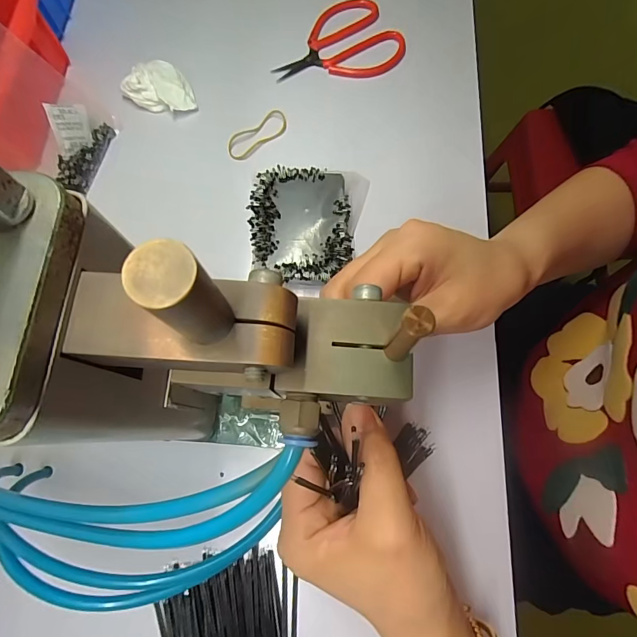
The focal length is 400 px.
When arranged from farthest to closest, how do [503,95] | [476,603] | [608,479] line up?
[503,95], [608,479], [476,603]

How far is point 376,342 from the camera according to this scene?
12.0cm

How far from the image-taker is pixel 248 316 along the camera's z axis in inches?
3.99

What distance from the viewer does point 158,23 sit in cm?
55.0

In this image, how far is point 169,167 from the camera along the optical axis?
0.354 meters

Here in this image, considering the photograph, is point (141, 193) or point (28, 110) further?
point (141, 193)

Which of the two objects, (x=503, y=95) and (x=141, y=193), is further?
(x=503, y=95)

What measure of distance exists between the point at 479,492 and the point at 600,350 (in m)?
0.184

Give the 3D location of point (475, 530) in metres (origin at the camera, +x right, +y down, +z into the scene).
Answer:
(0.099, 0.134, 0.251)

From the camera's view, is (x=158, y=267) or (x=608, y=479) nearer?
(x=158, y=267)

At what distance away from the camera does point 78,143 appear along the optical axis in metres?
0.310

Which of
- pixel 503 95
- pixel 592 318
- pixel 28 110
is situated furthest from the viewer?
pixel 503 95

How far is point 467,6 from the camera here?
1.532 ft

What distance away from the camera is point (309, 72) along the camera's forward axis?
1.157 ft

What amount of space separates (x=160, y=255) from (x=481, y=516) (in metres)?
0.263

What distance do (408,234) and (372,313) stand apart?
8.5cm

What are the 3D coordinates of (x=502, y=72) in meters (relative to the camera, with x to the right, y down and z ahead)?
(0.271, -0.360, 0.582)

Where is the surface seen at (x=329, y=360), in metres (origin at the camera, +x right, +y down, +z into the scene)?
(0.003, 0.013, 0.119)

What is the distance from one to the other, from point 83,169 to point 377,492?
318 mm

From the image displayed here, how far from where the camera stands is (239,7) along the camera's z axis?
1.701 feet

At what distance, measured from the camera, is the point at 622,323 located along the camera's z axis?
0.293m

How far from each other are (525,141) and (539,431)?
717mm

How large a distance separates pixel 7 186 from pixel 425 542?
186 mm
